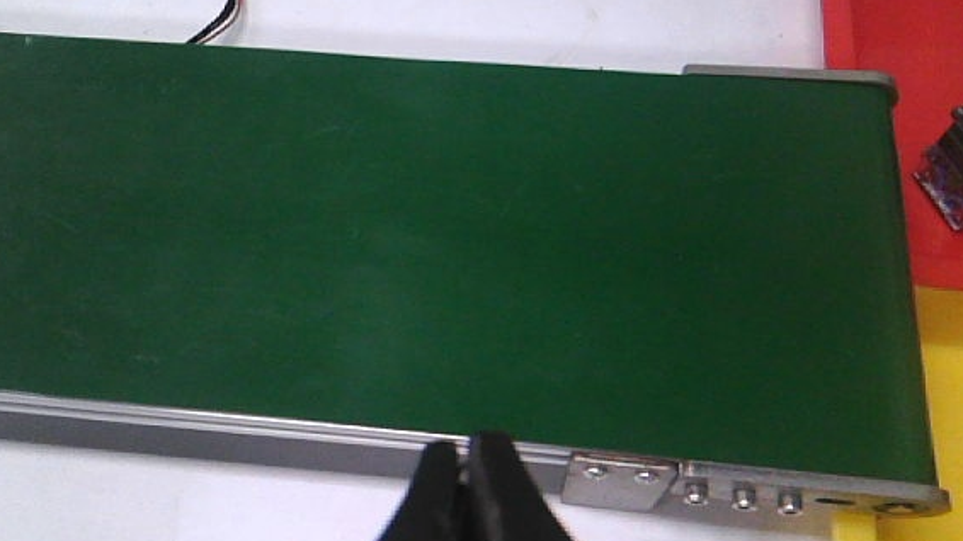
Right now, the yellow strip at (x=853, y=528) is 21.9 centimeters from the gripper tips.
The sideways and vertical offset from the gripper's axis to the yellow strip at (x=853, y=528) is 12.8 centimeters right and 11.0 centimeters down.
